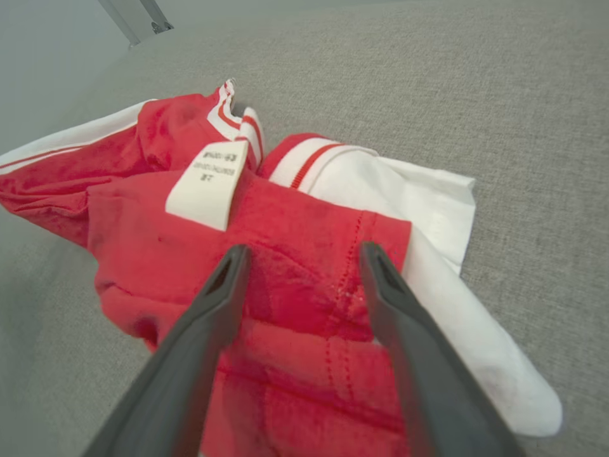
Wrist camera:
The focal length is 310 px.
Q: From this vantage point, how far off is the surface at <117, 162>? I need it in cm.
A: Seen from the camera, the surface at <117, 162> lies at a depth of 21.7 centimeters.
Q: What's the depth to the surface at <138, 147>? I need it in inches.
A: The estimated depth of the surface at <138, 147> from the camera is 8.6 inches.
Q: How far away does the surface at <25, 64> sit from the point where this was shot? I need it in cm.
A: The surface at <25, 64> sits 66.5 centimeters from the camera.
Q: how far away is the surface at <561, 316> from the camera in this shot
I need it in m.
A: The distance between the lens and the surface at <561, 316> is 0.115 meters.
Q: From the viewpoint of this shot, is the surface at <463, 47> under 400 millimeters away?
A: Yep
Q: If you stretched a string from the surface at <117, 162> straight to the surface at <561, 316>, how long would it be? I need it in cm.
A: The Euclidean distance from the surface at <117, 162> to the surface at <561, 316> measures 26.2 centimeters.
